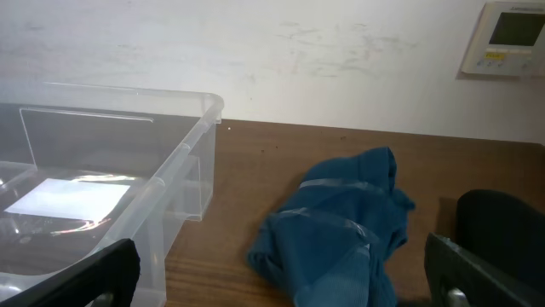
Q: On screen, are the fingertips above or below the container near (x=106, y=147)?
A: In the picture, the fingertips are below the container near (x=106, y=147).
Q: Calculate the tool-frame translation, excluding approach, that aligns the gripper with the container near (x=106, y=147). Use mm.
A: In gripper coordinates, pointing the fingers straight at the container near (x=106, y=147) calls for a shift of 237 millimeters to the left and 87 millimeters down.
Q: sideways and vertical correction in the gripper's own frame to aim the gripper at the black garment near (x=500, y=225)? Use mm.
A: The gripper should go 256 millimeters to the right and 130 millimeters down.
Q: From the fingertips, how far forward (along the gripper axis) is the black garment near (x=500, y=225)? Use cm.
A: It's 17.5 centimeters.
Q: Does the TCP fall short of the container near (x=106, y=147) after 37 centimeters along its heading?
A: No
